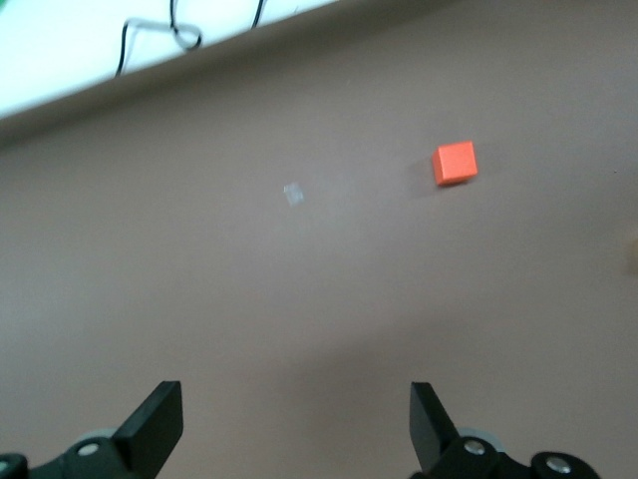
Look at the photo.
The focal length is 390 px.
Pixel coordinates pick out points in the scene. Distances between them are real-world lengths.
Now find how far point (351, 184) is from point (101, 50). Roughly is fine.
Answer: Approx. 18 inches.
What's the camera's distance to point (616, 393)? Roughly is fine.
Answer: Approx. 23 inches.
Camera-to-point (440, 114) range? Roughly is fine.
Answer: Approx. 24 inches.
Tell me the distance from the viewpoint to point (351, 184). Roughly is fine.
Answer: Approx. 24 inches.
